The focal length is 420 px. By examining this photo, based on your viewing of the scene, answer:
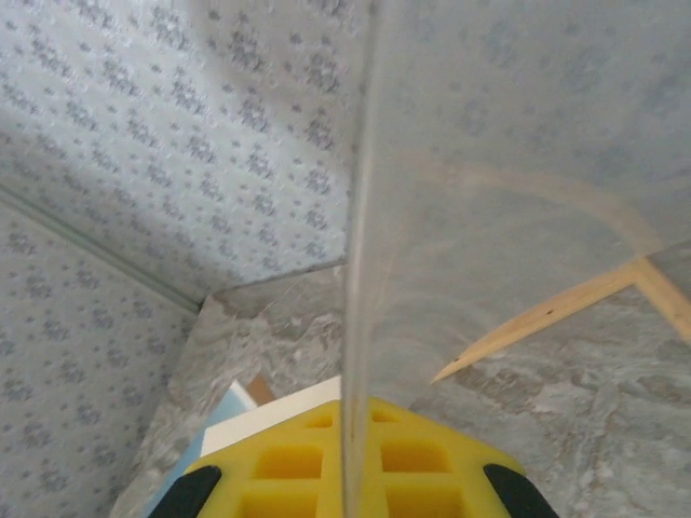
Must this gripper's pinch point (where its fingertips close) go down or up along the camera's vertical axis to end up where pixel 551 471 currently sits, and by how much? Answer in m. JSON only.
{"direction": "down", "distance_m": 0.159}

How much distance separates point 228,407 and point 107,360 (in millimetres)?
321

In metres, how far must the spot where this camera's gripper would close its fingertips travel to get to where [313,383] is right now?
0.554

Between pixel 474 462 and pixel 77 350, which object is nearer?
pixel 474 462

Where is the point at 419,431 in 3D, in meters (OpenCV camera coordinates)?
(0.013, 0.030, 0.074)

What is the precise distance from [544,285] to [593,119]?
0.178 meters

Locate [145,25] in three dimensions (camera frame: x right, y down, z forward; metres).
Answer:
(-0.222, -0.258, 0.459)

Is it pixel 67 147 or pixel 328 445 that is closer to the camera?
pixel 328 445

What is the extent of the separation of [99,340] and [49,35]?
57.8 centimetres

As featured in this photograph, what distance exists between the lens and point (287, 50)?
451mm

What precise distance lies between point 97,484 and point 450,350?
733 mm

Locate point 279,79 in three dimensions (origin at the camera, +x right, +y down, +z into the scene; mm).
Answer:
(-78, -207, 483)

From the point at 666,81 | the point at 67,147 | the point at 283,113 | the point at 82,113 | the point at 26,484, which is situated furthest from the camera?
the point at 26,484

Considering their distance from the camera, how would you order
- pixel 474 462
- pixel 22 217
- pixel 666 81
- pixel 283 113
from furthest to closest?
pixel 22 217, pixel 283 113, pixel 666 81, pixel 474 462

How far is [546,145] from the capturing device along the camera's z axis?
1.342ft

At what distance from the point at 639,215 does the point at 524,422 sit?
0.241 metres

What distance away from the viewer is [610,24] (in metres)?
0.362

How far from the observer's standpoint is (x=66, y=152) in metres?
0.664

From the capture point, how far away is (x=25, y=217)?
0.793m

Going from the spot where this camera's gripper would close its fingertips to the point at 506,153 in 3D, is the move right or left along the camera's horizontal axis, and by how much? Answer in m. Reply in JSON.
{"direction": "right", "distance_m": 0.157}

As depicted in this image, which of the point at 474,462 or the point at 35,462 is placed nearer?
the point at 474,462

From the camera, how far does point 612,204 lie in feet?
1.396

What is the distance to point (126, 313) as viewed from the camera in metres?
0.902

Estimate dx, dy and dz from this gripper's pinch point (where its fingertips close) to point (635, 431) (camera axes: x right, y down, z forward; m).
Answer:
(0.249, 0.113, 0.268)

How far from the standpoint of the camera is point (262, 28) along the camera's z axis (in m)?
0.436

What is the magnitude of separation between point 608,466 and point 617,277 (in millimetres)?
191

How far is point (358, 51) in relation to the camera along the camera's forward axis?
437mm
